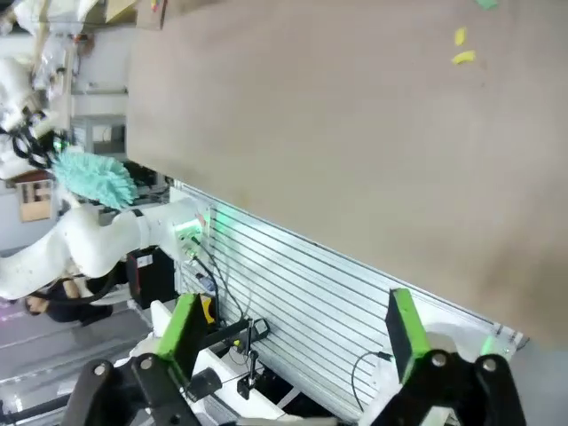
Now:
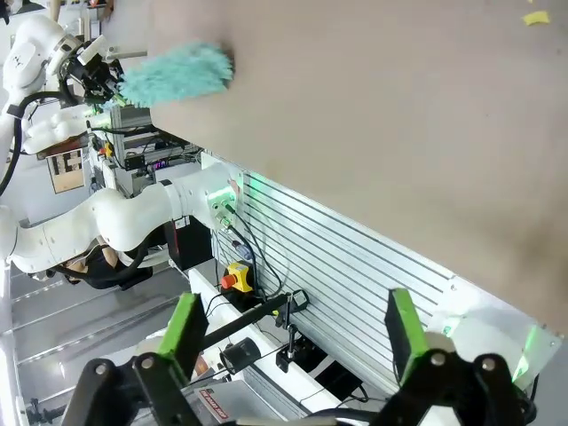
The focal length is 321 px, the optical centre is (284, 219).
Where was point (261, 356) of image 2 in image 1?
[222, 384]
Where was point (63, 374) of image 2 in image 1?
[19, 406]
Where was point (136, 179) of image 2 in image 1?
[102, 215]
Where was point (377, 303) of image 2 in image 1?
[338, 329]
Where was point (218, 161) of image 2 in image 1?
[187, 195]
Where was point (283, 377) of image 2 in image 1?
[244, 405]
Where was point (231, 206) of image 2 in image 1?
[196, 238]
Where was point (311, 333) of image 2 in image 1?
[272, 362]
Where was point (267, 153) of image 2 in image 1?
[236, 181]
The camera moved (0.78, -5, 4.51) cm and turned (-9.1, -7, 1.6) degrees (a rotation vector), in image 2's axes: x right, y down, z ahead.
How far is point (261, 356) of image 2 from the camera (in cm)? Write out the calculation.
In image 1: (222, 384)
Lens distortion: too large to triangulate
Depth by eye ≈ 89.8 cm
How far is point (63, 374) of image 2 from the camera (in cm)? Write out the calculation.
In image 1: (19, 406)
Lens distortion: too large to triangulate
Depth by eye ≈ 254.0 cm
